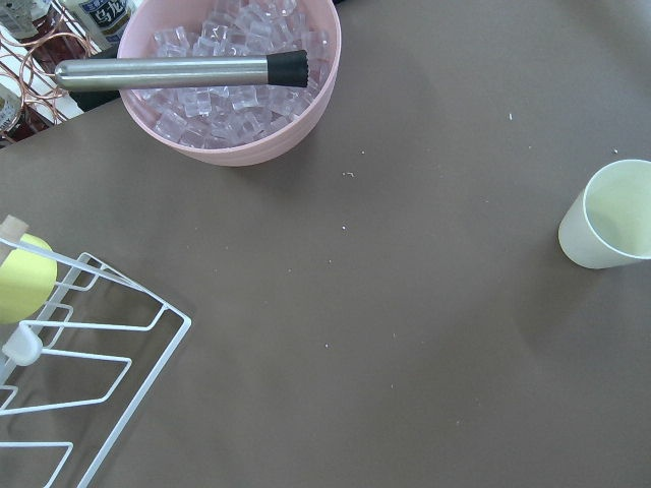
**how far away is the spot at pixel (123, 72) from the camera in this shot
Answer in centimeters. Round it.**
It's roughly 39 centimeters from the lens.

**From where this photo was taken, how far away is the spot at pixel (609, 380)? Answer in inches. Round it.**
About 15 inches.

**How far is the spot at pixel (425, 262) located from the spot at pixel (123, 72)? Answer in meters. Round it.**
I'd say 0.31 meters.

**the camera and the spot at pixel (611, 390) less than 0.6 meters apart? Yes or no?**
Yes

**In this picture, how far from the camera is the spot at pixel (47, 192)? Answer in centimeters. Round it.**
Somewhere near 50 centimeters.

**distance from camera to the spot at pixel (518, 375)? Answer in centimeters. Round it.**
40 centimeters.

